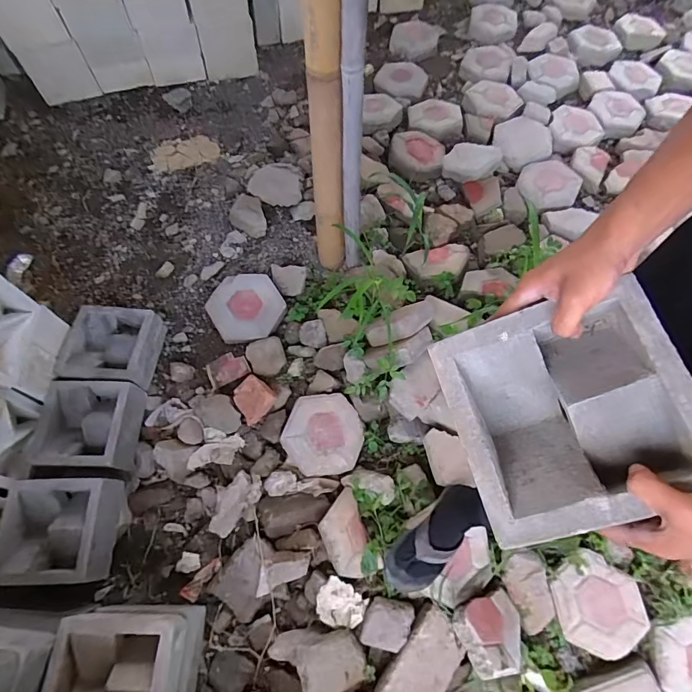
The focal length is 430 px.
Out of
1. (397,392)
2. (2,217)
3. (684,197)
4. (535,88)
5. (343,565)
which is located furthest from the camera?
(535,88)

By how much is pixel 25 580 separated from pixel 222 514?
384 mm

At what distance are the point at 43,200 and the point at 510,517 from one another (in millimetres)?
1595

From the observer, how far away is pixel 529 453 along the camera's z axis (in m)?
0.42

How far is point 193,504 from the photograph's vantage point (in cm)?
104.0

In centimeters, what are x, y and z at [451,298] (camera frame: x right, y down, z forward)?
(31.8, -14.4, 128.8)

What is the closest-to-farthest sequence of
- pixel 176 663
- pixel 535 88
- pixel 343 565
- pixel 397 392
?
pixel 176 663 < pixel 343 565 < pixel 397 392 < pixel 535 88

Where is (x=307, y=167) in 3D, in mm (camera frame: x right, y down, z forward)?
(-133, -615, 1466)

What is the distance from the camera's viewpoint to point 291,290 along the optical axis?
1253 millimetres

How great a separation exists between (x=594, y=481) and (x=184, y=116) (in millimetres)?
1654

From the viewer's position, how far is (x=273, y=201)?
1376 mm

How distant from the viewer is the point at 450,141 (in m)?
1.54

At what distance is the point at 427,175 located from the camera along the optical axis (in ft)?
4.92

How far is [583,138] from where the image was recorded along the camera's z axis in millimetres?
1593

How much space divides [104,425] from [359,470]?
62.5 centimetres

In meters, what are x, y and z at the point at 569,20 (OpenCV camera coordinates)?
(1.049, -1.527, 1.998)

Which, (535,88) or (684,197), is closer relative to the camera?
(684,197)

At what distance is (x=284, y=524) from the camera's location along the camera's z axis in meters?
1.01

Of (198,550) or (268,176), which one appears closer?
(198,550)

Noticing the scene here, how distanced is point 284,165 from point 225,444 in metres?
0.94

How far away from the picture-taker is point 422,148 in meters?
1.52

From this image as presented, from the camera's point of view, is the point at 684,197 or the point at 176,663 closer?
the point at 684,197

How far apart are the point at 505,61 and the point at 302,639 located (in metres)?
2.16
